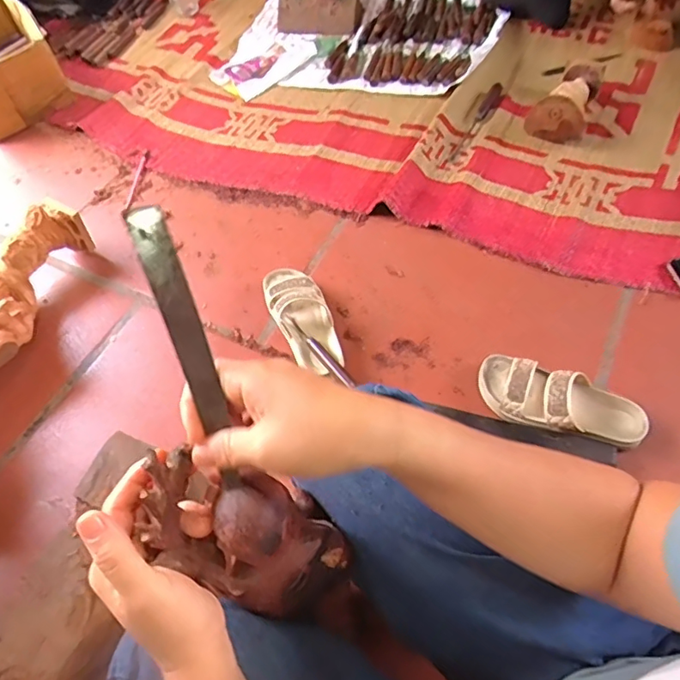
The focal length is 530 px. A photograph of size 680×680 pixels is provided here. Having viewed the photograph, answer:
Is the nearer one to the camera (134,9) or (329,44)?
(329,44)

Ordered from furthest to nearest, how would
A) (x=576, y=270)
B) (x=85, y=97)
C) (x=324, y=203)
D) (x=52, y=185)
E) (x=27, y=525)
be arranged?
1. (x=85, y=97)
2. (x=52, y=185)
3. (x=324, y=203)
4. (x=576, y=270)
5. (x=27, y=525)

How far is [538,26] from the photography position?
122.5 cm

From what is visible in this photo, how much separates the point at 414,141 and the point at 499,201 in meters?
0.255

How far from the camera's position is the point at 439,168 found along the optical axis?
105.9cm

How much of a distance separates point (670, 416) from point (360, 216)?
60.4 centimetres

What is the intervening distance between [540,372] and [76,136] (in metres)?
1.114

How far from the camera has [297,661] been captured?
1.225 feet

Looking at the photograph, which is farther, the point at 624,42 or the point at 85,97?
the point at 85,97

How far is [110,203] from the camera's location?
1.081 meters

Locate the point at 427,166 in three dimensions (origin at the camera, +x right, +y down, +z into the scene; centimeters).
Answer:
(17.3, -34.4, 104.3)

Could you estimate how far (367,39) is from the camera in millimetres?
1282

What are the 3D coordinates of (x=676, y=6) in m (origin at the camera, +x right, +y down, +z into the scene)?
(0.697, -0.691, 1.092)

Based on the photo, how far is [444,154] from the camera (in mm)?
1066

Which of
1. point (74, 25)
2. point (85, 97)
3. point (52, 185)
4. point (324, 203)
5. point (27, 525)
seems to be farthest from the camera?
point (74, 25)

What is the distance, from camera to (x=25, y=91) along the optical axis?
1180 mm

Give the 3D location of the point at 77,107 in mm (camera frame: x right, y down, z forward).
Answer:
(-619, -548, 1242)

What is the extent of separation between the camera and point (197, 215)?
1040 millimetres

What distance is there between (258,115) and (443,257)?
57.3 centimetres

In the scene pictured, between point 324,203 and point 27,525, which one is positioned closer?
point 27,525

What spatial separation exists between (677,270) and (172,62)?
123.4 centimetres

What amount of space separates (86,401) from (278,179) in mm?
555

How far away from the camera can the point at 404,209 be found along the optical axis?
989 mm
